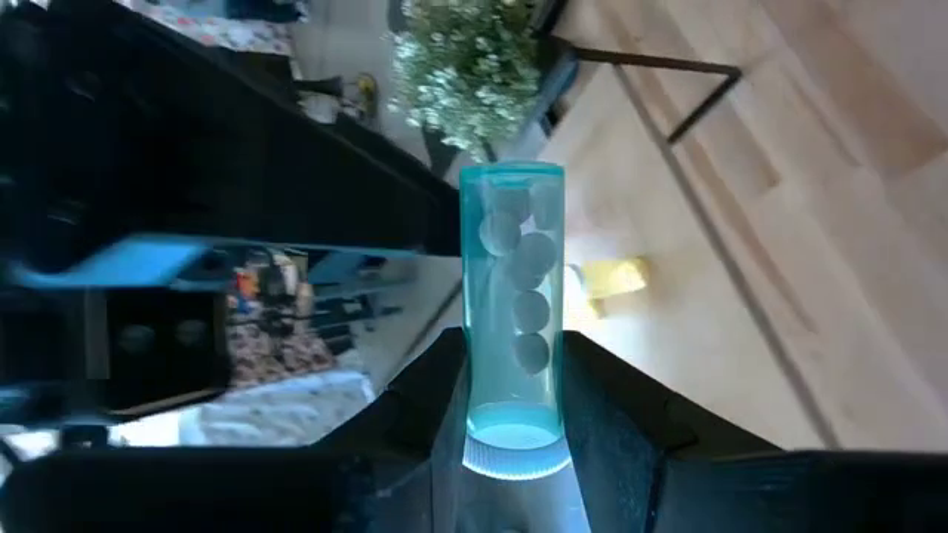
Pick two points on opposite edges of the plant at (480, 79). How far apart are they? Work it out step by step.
True size: about 14.6 cm
Opposite edges: (396, 79), (538, 79)
Apparent size = 538 - 396 = 142 px
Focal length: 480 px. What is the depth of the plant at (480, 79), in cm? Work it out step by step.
Distance = focal length * true size / apparent size = 480 * 14.6 / 142 = 49.4 cm
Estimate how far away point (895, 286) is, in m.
0.319
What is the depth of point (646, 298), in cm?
32.4
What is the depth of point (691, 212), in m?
0.284
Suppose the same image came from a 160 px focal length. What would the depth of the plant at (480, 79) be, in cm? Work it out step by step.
Distance = focal length * true size / apparent size = 160 * 14.6 / 142 = 16.5 cm
